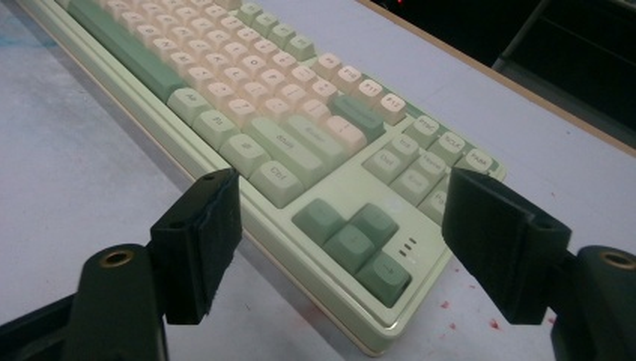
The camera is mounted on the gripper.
Depth estimate for pixel <319, 260>, please. [cm] Answer: Around 14.1 centimeters.
Depth estimate for pixel <295, 137>, please. [cm] Answer: Around 18.5 centimeters.
Depth estimate for pixel <539, 100>, please. [cm] Answer: Around 44.1 centimeters.
Depth estimate for pixel <272, 161>, please. [cm] Answer: Around 16.5 centimeters.
Depth estimate for pixel <579, 263>, please. [cm] Answer: Around 6.5 centimeters.
